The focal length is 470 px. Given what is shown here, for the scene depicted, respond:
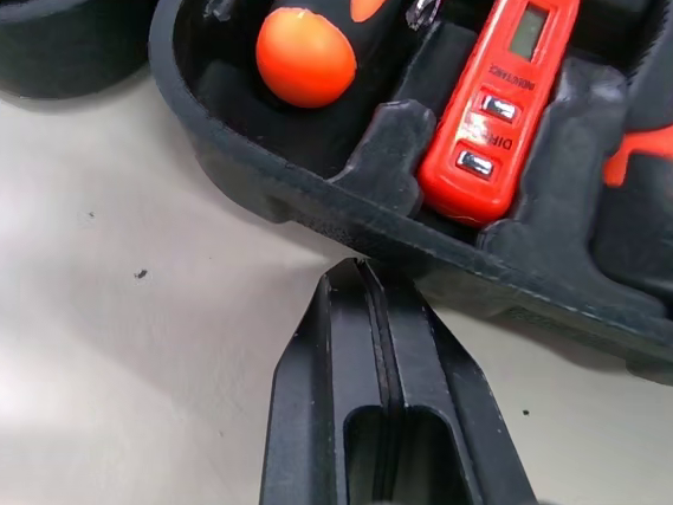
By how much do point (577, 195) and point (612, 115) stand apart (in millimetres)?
20

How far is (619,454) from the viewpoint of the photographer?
0.096 metres

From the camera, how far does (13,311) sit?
0.301 feet

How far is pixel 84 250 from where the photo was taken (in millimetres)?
97

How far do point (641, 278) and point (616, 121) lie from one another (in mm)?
31

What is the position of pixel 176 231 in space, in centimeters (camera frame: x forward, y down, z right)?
(10.1, -0.5, -3.5)

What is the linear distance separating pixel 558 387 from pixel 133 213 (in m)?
0.099

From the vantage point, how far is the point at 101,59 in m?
0.100

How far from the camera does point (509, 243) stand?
0.079 metres

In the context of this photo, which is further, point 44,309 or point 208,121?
point 44,309

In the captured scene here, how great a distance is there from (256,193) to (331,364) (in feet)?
0.113

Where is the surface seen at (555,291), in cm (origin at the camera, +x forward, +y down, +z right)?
(7.2, 0.6, 3.3)

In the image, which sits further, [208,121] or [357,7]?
[357,7]

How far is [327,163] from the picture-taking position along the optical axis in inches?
3.92

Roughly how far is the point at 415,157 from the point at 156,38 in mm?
50

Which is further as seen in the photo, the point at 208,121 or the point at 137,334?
the point at 137,334

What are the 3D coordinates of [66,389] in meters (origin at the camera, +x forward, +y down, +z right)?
(0.088, 0.027, -0.052)

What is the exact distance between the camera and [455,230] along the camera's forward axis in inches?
3.72

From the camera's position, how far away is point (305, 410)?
60 millimetres

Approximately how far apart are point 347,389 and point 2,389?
2.82 inches

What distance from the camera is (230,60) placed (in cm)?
9.6
